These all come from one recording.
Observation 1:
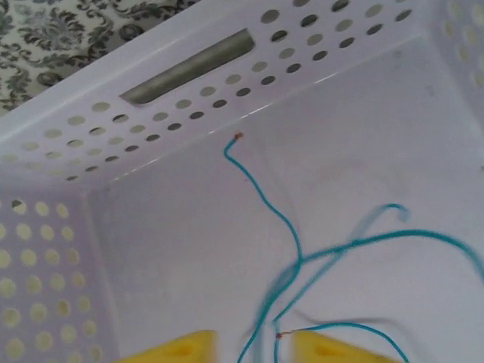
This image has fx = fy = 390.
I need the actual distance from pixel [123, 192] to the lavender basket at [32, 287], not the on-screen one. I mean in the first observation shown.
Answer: 7.6 cm
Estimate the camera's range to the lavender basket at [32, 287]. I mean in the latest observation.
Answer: 20.4 cm
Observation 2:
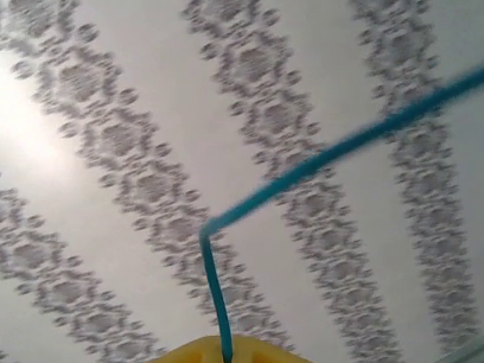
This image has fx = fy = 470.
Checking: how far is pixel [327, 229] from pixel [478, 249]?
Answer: 25.5 cm
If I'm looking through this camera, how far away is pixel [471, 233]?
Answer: 62.6 cm
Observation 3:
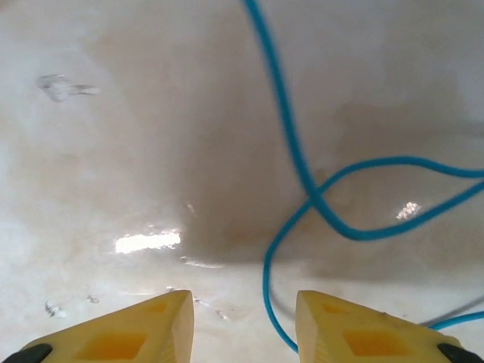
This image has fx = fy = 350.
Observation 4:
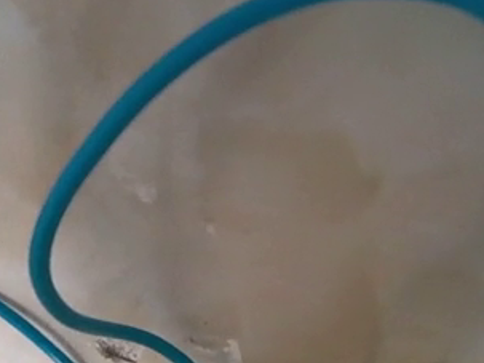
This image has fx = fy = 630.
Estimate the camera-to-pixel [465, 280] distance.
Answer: 6.3 cm
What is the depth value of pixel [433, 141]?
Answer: 5.4 cm
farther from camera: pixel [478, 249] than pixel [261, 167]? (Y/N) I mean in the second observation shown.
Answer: Y
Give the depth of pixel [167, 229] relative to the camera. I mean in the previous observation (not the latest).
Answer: 10.6 cm
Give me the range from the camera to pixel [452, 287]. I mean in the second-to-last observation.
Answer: 10.0 cm
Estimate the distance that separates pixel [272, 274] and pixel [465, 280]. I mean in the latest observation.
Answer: 2.1 cm
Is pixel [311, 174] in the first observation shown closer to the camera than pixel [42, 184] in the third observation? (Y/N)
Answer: N
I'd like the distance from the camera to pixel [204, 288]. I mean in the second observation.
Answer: 53.1 cm
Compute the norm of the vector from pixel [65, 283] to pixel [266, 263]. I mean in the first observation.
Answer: 11.6 cm
